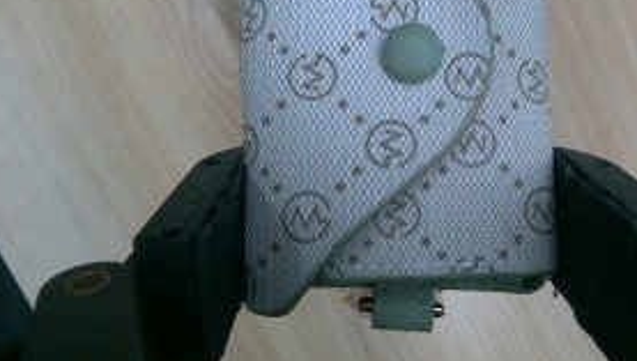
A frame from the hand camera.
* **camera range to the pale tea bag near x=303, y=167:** No pale tea bag in view
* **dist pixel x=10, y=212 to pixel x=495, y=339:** 0.248 metres
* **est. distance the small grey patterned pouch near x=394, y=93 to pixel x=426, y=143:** 0.010 metres
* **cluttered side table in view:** N
